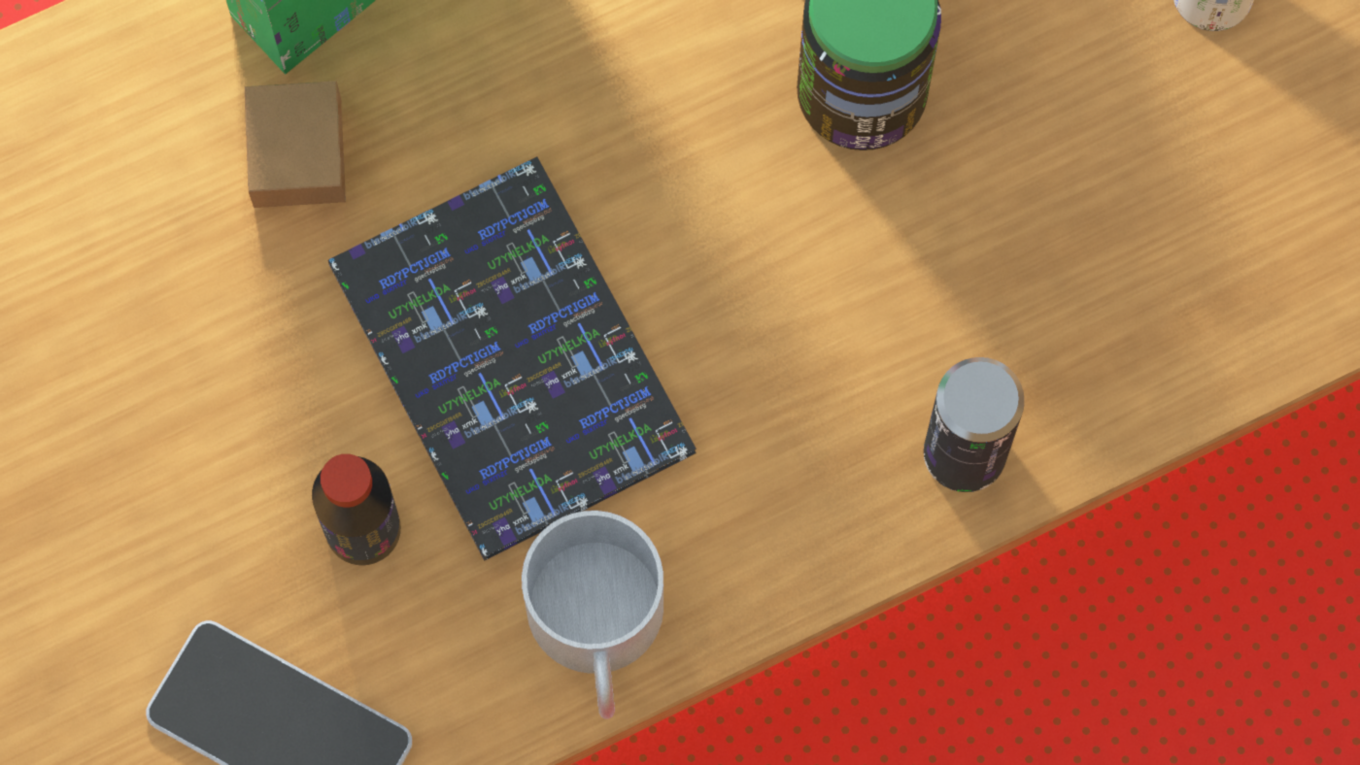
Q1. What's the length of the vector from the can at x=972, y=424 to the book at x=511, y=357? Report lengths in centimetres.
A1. Best guess: 32 centimeters.

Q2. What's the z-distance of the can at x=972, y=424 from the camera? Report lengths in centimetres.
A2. Maybe 225 centimeters.

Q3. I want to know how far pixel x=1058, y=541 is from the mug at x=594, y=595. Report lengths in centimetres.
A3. Roughly 73 centimeters in a straight line.

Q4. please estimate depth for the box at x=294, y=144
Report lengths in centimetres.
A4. The depth is 241 centimeters.

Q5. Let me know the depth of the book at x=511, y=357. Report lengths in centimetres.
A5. The book at x=511, y=357 sits about 239 centimeters away.

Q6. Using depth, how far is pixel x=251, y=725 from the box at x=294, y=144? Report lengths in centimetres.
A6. About 37 centimeters.

